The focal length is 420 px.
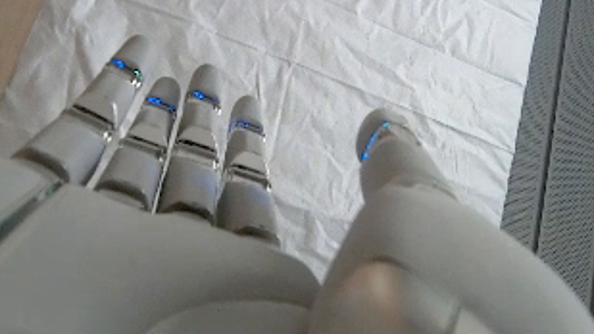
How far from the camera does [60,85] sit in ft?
1.686

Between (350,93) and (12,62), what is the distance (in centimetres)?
49.0

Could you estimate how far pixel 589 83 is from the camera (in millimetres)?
1548

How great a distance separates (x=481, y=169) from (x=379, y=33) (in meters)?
0.299

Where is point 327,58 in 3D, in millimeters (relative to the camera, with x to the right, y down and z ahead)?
(48, -166, 687)

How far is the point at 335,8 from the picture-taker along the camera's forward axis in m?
0.693

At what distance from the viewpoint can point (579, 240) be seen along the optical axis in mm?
1435

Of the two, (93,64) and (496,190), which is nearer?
(93,64)

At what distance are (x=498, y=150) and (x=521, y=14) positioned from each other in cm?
26.3

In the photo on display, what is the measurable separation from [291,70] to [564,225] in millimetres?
1219

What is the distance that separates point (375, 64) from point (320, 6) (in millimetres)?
132

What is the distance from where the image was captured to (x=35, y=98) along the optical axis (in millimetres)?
502

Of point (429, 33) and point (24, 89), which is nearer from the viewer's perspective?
point (24, 89)

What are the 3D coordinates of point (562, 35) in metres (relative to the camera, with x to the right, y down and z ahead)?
(0.997, -0.472, 1.687)

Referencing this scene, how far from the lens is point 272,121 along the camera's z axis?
64.7 cm

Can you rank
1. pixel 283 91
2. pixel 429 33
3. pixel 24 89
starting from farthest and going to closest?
pixel 429 33
pixel 283 91
pixel 24 89

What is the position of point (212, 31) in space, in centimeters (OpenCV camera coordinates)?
(-12.7, -18.8, 60.7)

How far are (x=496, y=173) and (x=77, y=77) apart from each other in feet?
2.393

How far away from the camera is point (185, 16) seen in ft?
1.936

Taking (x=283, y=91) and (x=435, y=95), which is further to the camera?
(x=435, y=95)

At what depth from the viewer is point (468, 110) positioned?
806mm

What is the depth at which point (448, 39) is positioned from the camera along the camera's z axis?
790mm

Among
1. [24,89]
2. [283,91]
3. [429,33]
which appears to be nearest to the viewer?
[24,89]
